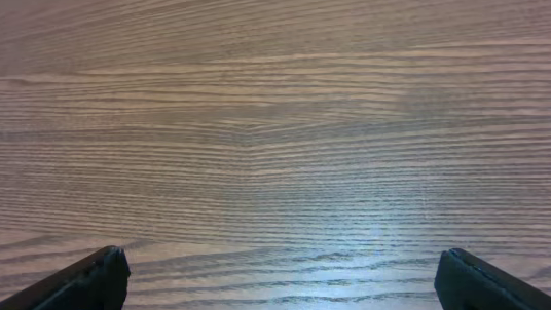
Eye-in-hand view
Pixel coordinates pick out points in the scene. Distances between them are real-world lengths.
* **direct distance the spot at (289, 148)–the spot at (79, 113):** 19.8 centimeters
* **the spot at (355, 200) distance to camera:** 20.3 centimeters
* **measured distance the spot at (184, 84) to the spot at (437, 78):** 20.4 centimeters
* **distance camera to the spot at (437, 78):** 23.7 centimeters
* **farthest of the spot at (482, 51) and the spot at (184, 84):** The spot at (184, 84)
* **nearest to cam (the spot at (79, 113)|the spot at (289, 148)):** The spot at (289, 148)
